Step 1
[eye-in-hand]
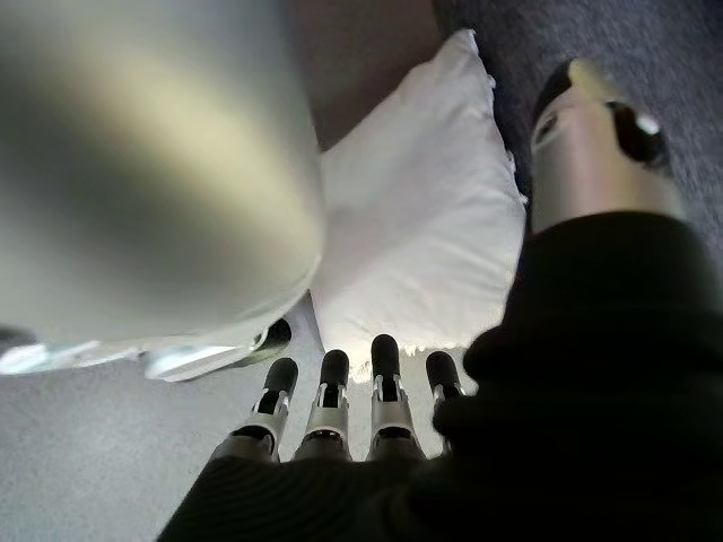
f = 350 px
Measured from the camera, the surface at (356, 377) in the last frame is 0.537 metres away.
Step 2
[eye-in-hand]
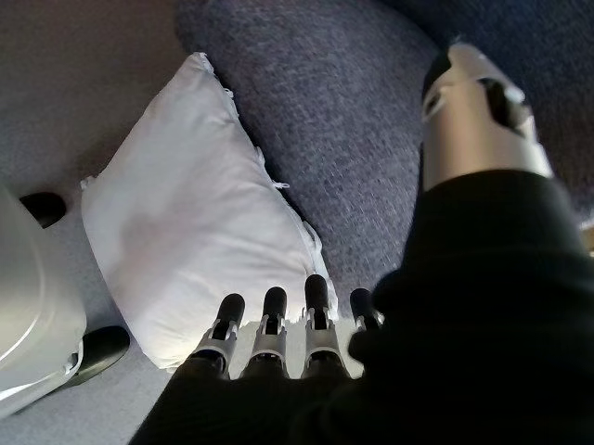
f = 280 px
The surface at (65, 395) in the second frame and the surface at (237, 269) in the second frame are 0.363 metres apart.
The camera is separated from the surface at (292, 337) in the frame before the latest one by 0.561 metres.
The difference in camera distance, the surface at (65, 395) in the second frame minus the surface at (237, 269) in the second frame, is 0.098 metres.
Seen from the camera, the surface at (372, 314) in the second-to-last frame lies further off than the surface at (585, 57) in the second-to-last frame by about 0.145 metres.
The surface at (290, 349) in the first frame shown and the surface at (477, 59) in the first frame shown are 0.461 metres apart.
